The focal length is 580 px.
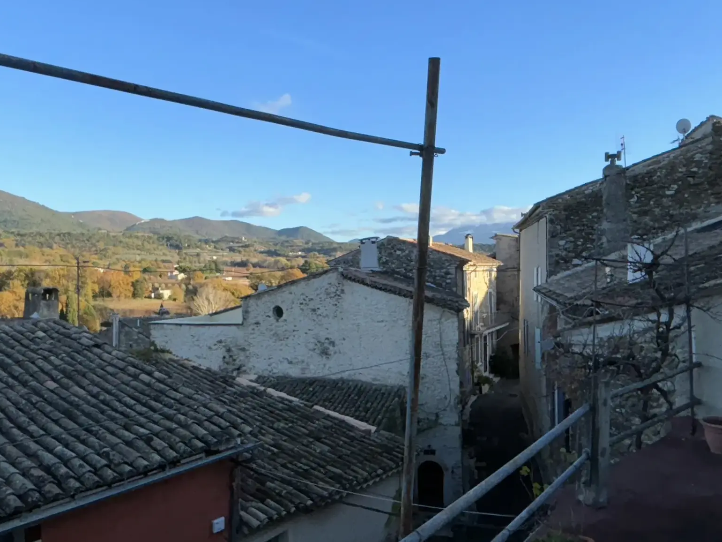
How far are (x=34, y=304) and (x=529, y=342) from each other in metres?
16.0

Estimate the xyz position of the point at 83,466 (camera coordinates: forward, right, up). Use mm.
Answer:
(5244, -2563, -1804)

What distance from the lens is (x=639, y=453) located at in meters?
4.71

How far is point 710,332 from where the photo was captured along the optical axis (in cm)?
582

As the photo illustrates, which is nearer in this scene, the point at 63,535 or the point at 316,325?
the point at 63,535

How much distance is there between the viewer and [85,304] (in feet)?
152

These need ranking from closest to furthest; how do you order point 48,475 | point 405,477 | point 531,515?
1. point 531,515
2. point 48,475
3. point 405,477

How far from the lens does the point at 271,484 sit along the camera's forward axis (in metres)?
8.45

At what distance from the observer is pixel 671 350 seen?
681 centimetres

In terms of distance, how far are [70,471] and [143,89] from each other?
3951mm

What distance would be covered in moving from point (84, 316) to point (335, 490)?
40.7 metres

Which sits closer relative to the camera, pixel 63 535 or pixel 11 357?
pixel 63 535

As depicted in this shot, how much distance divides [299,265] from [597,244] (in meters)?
65.6

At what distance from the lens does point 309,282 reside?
51.3 ft

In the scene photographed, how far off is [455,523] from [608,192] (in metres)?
8.70

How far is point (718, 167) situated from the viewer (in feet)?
46.0

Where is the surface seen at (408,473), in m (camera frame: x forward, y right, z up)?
(6.09, 0.49, -2.13)

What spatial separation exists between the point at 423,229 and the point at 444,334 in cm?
899

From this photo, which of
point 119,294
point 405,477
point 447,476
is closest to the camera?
point 405,477

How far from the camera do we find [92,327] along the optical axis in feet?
132

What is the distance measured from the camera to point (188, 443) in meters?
6.18

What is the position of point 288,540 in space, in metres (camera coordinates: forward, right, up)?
(8.24, -1.04, -3.85)

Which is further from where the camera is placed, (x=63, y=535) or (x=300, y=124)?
(x=63, y=535)
